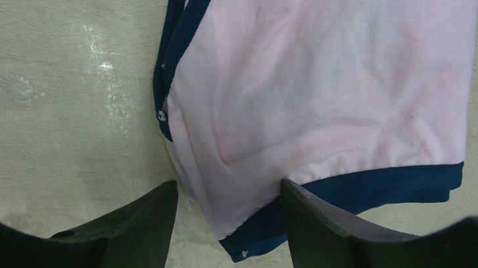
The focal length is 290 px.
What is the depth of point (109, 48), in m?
0.123
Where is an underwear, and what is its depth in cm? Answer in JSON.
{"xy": [312, 81], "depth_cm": 13.1}
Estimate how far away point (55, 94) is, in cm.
12.7
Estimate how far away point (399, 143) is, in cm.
15.1
